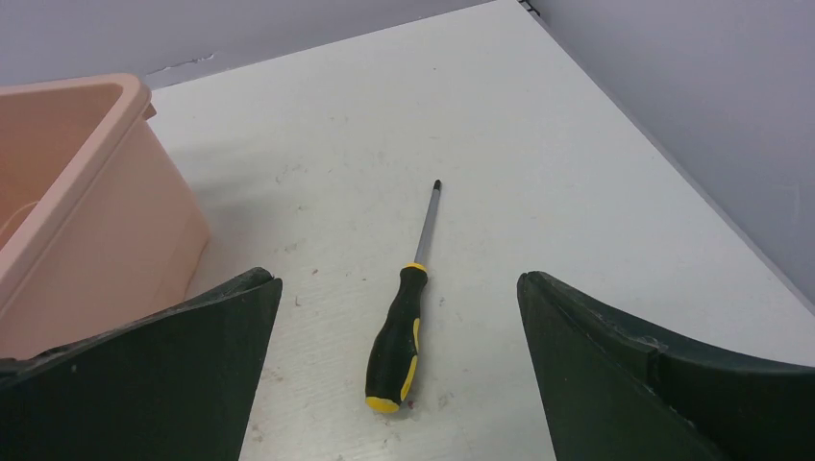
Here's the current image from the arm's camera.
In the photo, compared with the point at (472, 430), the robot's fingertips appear higher.
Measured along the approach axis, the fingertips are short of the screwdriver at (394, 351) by 27 millimetres.
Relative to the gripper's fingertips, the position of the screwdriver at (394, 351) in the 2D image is lower.
